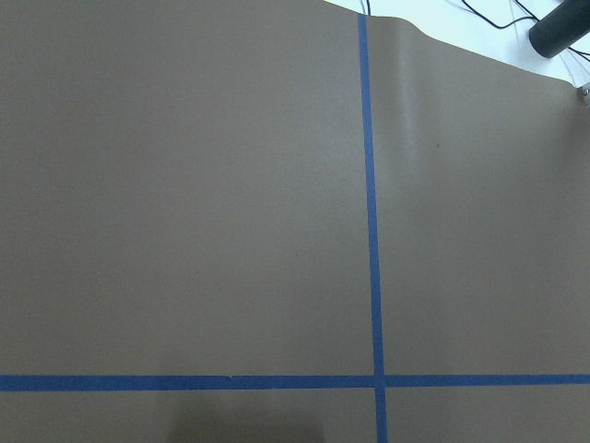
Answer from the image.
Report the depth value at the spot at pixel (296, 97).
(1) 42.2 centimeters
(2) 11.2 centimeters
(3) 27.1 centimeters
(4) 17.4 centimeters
(1)
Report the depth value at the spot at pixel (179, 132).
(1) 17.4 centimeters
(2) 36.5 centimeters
(2)
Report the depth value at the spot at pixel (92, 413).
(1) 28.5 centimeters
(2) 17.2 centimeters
(1)
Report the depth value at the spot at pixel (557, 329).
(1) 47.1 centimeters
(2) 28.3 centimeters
(1)
